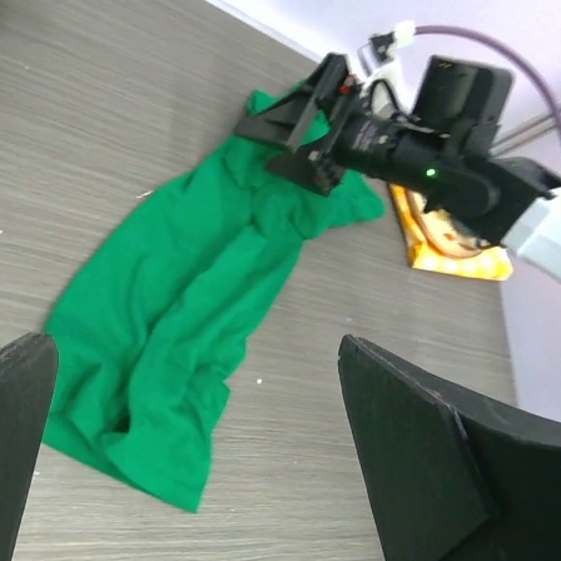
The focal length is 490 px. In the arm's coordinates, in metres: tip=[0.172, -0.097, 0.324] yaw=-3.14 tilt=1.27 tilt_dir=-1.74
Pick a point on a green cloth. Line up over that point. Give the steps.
Green cloth: pixel (152, 323)
Where the gripper would land: (13, 427)
Error right in the picture ~ 0.116 m
Error up in the picture ~ 0.104 m
Picture right, in the arm's axes = (cos(yaw), sin(yaw)) = (cos(-3.14), sin(-3.14)) = (-1.000, -0.002)
Picture up, in the arm's axes = (-sin(yaw), cos(yaw)) = (0.002, -1.000)
Move = error right * picture right + error up * picture up = 0.116 * (-1.000, -0.002) + 0.104 * (0.002, -1.000) = (-0.116, -0.104) m
Target = tip + move = (0.172, -0.097) + (-0.116, -0.104) = (0.056, -0.201) m
Length of the move = sqrt((-0.116)**2 + (-0.104)**2) = 0.156 m
Lined up already (within 0.02 m)? 0.156 >= 0.02, so no
